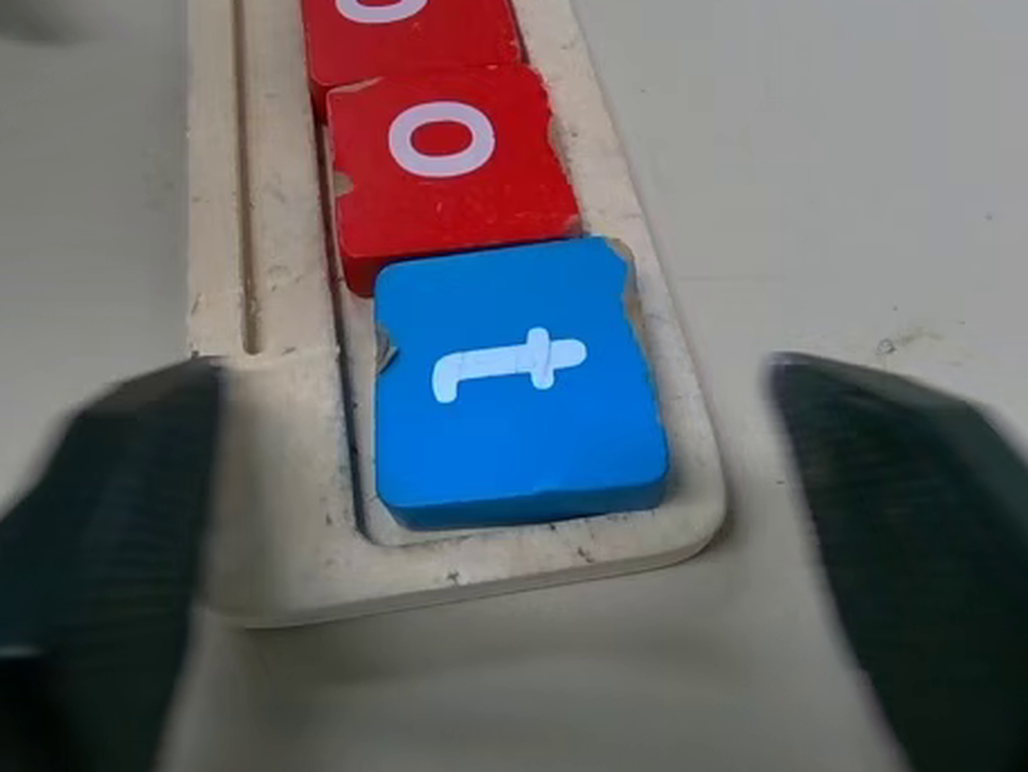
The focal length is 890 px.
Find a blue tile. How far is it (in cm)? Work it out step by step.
Pixel: (518, 415)
Edges: (377, 404), (649, 368)
Size in pixels = √((649 − 377)² + (404 − 368)²) = 274 px
Physical size ≈ 3.0 cm
Depth = focal length × physical size / size in pixels = 890 × 3.0 / 274 = 9.7 cm
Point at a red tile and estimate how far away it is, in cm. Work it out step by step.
Pixel: (448, 167)
Edges: (336, 196), (549, 138)
Size in pixels = √((549 − 336)² + (196 − 138)²) = 221 px
Physical size ≈ 2.9 cm
Depth = focal length × physical size / size in pixels = 890 × 2.9 / 221 = 11.7 cm
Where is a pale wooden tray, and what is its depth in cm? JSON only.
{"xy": [313, 550], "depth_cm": 9.6}
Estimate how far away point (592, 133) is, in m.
0.126
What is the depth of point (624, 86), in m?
0.134
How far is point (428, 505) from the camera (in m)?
0.091
